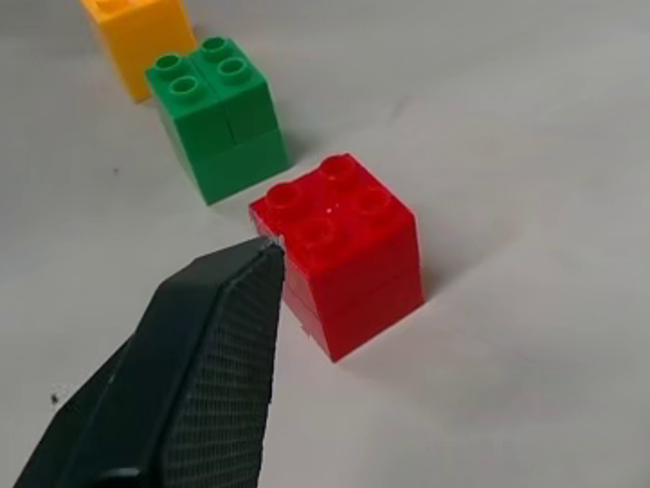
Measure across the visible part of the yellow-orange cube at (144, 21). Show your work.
True size ≈ 3.1 cm
Edge pixels: (103, 43), (182, 3)
Size in the image = √((182 − 103)² + (43 − 3)²) = 89 px
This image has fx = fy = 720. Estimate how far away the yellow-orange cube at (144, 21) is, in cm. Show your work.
Distance = focal length × true size / size in the image = 720 × 3.1 / 89 = 25.1 cm
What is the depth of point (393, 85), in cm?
26.5
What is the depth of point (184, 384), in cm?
6.4
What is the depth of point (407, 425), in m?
0.17
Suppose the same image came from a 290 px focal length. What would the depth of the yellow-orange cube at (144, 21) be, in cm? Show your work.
Distance = focal length × true size / size in the image = 290 × 3.1 / 89 = 10.1 cm
